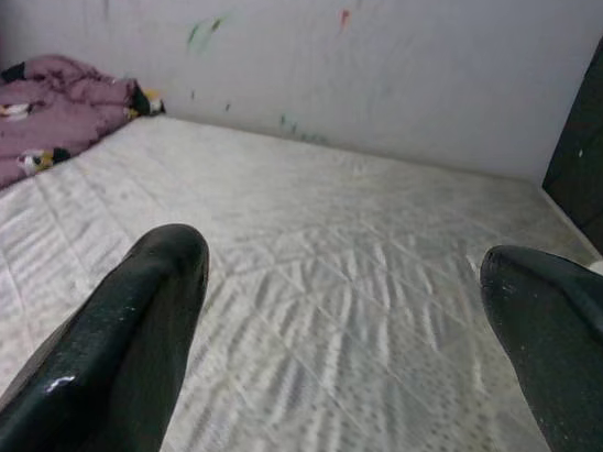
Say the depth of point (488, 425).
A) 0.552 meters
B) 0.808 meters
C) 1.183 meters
A) 0.552 meters
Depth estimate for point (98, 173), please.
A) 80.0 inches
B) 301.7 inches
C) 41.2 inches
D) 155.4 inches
C) 41.2 inches
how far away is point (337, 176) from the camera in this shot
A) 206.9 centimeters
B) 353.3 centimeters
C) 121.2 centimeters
C) 121.2 centimeters
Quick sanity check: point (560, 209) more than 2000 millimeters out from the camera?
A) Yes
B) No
B) No
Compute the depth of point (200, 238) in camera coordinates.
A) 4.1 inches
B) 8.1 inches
A) 4.1 inches
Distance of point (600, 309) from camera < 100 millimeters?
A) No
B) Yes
B) Yes
